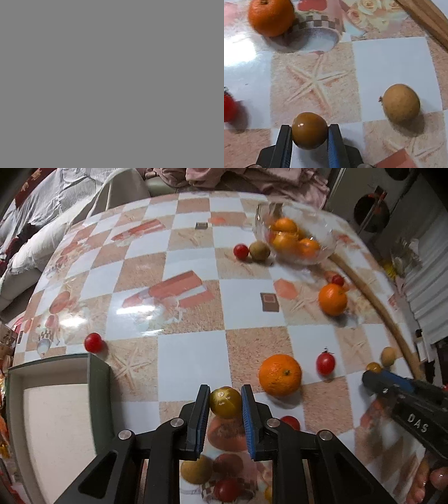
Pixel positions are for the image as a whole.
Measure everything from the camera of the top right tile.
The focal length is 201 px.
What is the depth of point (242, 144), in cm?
14.2
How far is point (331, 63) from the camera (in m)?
0.15
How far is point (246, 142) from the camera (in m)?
0.14
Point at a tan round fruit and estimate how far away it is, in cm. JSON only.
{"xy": [401, 103], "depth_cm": 11.4}
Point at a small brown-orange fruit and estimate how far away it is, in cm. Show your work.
Location: (310, 131)
Edges: (291, 130), (328, 130)
Apparent span = 328 - 291 = 37 px
Actual span ~ 2.1 cm
Depth = focal length * actual span / apparent span = 201 * 2.1 / 37 = 11.4 cm
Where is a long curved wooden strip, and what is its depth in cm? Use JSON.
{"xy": [428, 15], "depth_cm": 14.0}
